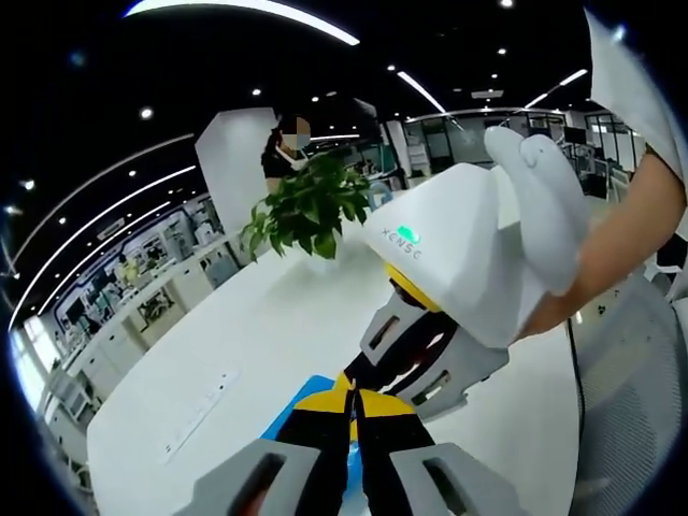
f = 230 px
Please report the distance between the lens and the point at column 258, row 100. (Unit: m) Somewhere near 2.227 m.
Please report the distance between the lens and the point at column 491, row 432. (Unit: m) Somewhere near 0.183 m.
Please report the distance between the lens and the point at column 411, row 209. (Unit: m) Somewhere near 0.069 m.
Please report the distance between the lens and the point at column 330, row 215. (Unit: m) Somewhere near 0.560 m.
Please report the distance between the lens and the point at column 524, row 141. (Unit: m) Somewhere near 0.045 m.
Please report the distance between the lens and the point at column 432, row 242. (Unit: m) Somewhere near 0.061 m.
